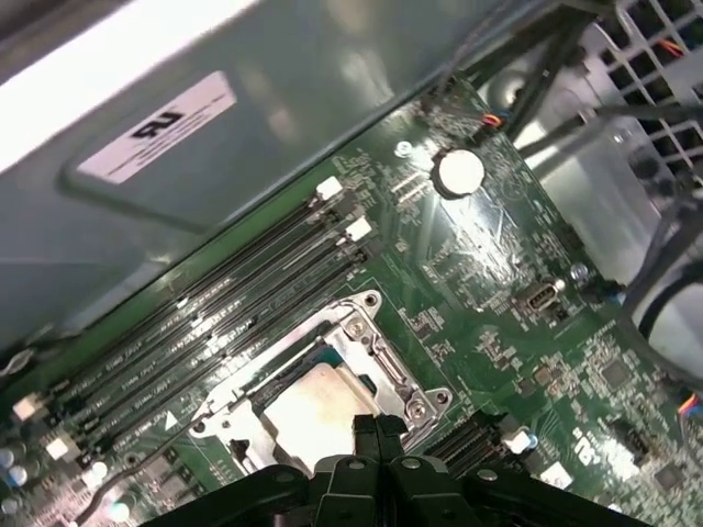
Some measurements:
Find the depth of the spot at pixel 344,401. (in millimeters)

Approximately 188 millimetres.

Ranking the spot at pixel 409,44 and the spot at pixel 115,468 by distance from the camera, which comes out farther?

The spot at pixel 115,468 is the farther one.

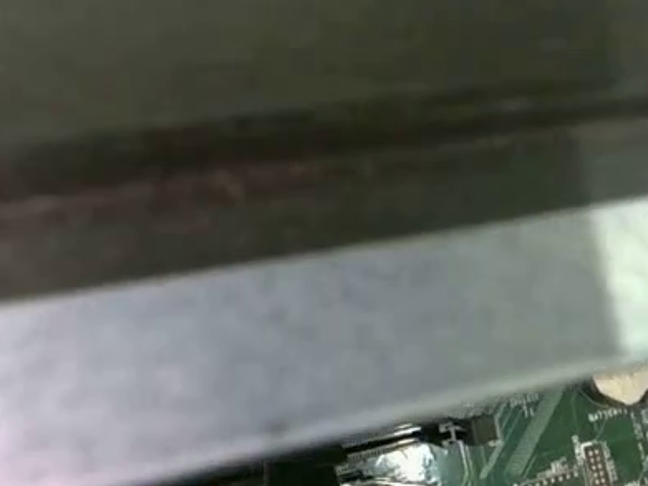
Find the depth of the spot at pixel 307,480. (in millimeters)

Approximately 126 millimetres.

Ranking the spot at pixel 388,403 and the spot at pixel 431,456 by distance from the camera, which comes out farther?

The spot at pixel 431,456 is the farther one.

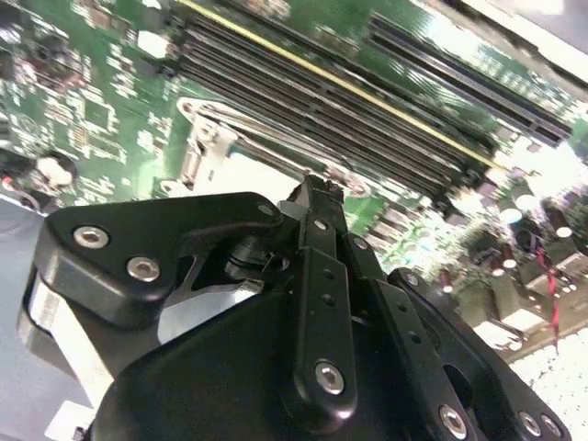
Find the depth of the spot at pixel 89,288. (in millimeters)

Approximately 65 millimetres.

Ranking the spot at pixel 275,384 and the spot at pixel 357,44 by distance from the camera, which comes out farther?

The spot at pixel 357,44 is the farther one.

